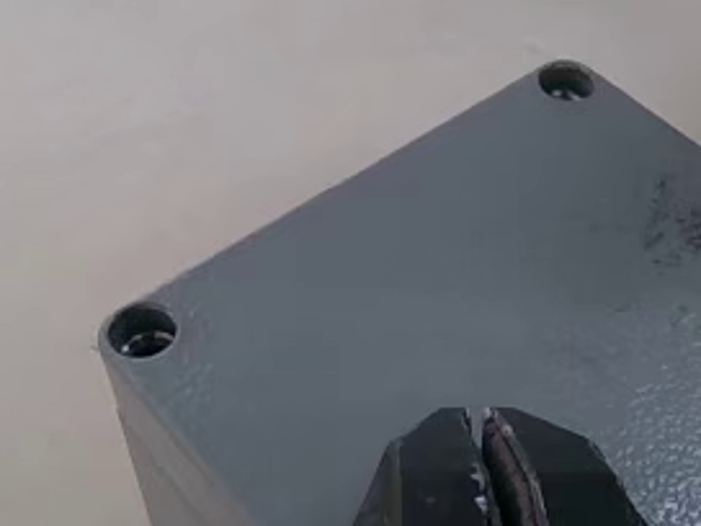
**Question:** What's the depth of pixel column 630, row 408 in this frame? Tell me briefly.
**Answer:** Looks like 11.0 centimeters.

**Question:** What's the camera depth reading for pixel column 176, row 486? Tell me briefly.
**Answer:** Looks like 11.8 centimeters.

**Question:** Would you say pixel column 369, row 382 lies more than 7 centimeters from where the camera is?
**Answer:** Yes.

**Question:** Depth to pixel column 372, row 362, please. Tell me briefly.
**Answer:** Roughly 11.5 centimeters from the viewpoint.

